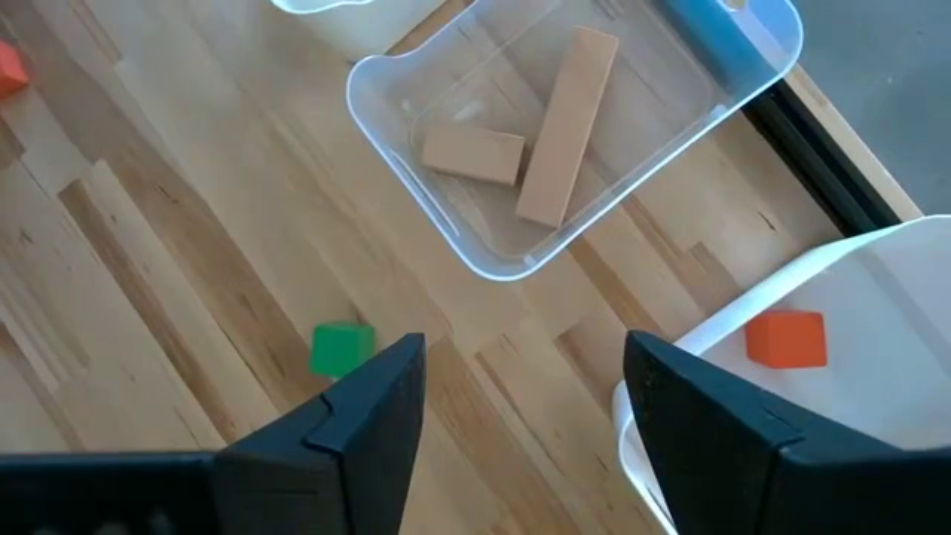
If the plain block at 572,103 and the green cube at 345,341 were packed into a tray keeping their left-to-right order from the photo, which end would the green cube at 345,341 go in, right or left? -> left
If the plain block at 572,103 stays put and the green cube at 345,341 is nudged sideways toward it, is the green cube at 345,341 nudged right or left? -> right
